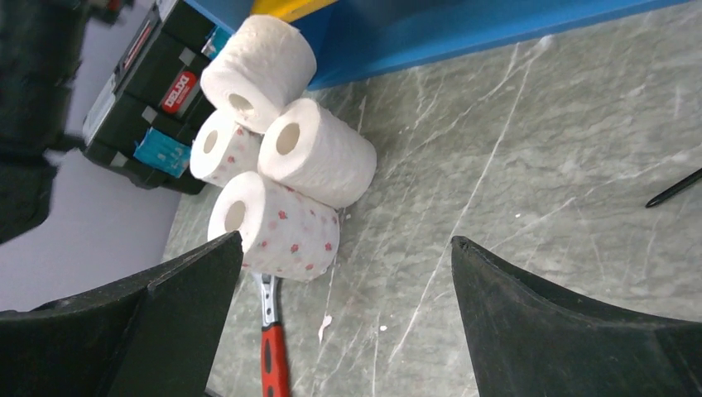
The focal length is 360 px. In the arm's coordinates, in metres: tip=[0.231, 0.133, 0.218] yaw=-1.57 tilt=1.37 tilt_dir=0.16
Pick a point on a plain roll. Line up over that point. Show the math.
Plain roll: at (318, 157)
Going straight down, the gripper lands at: (516, 304)
Gap right in the picture ≈ -0.146 m
Gap up in the picture ≈ 0.155 m
Picture right, in the arm's axes = (cos(yaw), sin(yaw)) = (cos(-1.57), sin(-1.57)) = (0.001, -1.000)
Picture up, in the arm's axes = (-sin(yaw), cos(yaw)) = (1.000, 0.001)
Move = gap right × picture right + gap up × picture up = -0.146 × (0.001, -1.000) + 0.155 × (1.000, 0.001) = (0.155, 0.146) m
New position = tip + move = (0.231, 0.133) + (0.155, 0.146) = (0.386, 0.279) m
Length of the move = √(0.155² + 0.146²) = 0.213 m
Lined up before moving (within 0.02 m)? 0.213 ≥ 0.02, so no
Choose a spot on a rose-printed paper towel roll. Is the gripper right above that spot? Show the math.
Rose-printed paper towel roll: at (286, 225)
Going straight down, the gripper lands at: (516, 304)
Gap right in the picture ≈ -0.196 m
Gap up in the picture ≈ 0.091 m
Picture right, in the arm's axes = (cos(yaw), sin(yaw)) = (cos(-1.57), sin(-1.57)) = (0.001, -1.000)
Picture up, in the arm's axes = (-sin(yaw), cos(yaw)) = (1.000, 0.001)
Move = gap right × picture right + gap up × picture up = -0.196 × (0.001, -1.000) + 0.091 × (1.000, 0.001) = (0.091, 0.196) m
New position = tip + move = (0.231, 0.133) + (0.091, 0.196) = (0.322, 0.329) m
Length of the move = √(0.091² + 0.196²) = 0.216 m
Lined up (within 0.02 m)? 0.216 ≥ 0.02, so no
